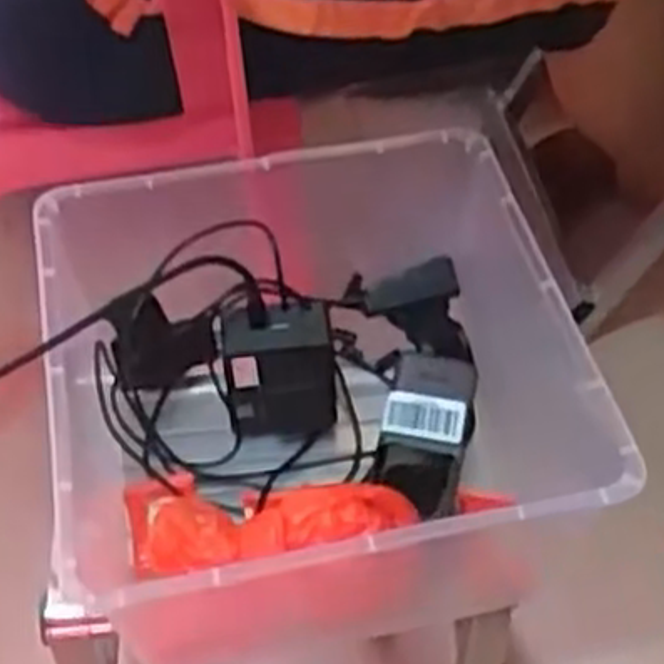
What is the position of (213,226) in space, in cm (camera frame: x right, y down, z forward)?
(-7.8, -7.0, 77.9)

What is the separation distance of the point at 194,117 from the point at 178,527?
30.0 centimetres

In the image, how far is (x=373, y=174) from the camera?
794mm

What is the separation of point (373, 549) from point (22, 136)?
41.8 centimetres

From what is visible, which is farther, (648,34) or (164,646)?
(648,34)

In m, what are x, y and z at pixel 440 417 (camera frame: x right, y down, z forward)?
(0.069, 0.054, 0.756)

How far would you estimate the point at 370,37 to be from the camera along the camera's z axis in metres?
0.839

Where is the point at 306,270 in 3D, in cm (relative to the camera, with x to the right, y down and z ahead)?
(-1.8, -4.4, 84.1)

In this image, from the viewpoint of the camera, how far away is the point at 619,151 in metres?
1.322

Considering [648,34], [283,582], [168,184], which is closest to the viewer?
[283,582]

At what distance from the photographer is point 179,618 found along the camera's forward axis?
0.604 meters

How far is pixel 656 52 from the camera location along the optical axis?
1165 mm

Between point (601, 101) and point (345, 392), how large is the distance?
1.938 ft

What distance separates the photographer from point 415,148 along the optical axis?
0.792 meters

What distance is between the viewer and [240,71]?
0.811 m

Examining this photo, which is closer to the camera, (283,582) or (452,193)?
(283,582)

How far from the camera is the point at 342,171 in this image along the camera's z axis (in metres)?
0.787

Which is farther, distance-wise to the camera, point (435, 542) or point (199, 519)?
point (199, 519)

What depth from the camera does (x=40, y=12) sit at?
0.760 metres

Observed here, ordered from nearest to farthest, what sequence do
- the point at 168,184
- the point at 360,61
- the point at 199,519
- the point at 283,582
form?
the point at 283,582
the point at 199,519
the point at 168,184
the point at 360,61

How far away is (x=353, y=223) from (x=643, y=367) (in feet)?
1.430

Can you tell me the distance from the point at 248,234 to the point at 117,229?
0.280 ft

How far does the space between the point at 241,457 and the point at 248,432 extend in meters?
0.017
